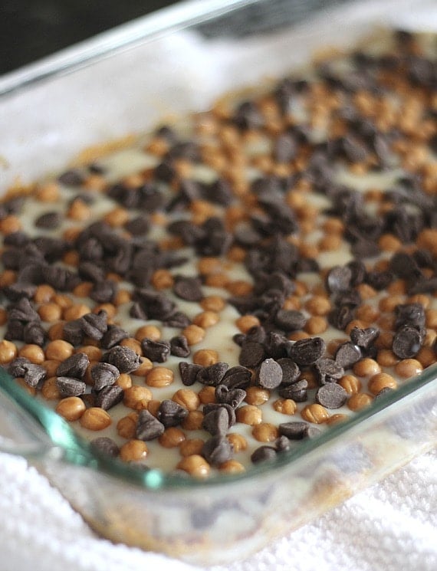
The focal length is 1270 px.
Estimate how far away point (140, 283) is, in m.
0.399
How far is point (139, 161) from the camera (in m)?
0.458
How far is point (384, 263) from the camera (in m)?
0.406
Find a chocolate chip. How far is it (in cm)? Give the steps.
Pixel: (123, 359)
Edges: (105, 353), (140, 363)
Span in pixels = √((140 - 105)² + (363 - 353)²) = 36 px
Actual span ≈ 1.1 cm
Depth = focal length · actual span / span in pixels = 1270 · 1.1 / 36 = 38.8 cm
